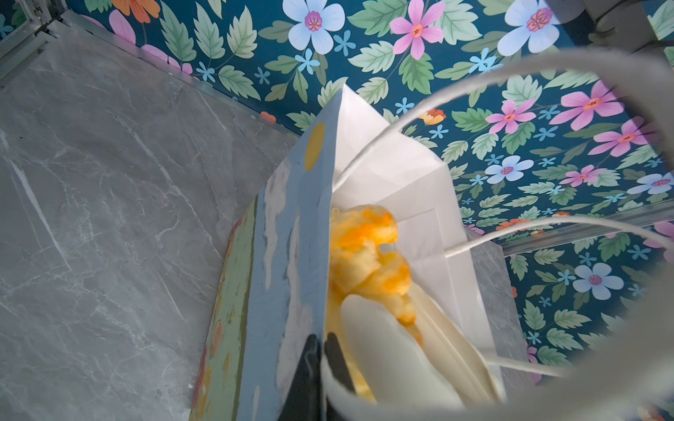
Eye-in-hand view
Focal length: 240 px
**What's the distance from my viewpoint to the spot at pixel (x=350, y=247)?**
12.0 cm

**How far back from the lens is the spot at pixel (x=536, y=324)?**
68.2 cm

**I need to know: is the spot at pixel (x=402, y=32) over 10 cm from the camera?**
yes

**Find how much deeper the spot at pixel (x=522, y=184) is than the spot at pixel (x=303, y=214) in this image.**
42.6 cm

**How far back from the lens is the spot at pixel (x=358, y=55)?**
37.0 cm

**what is distance of the spot at pixel (x=589, y=306) to the camera**
60.7 cm

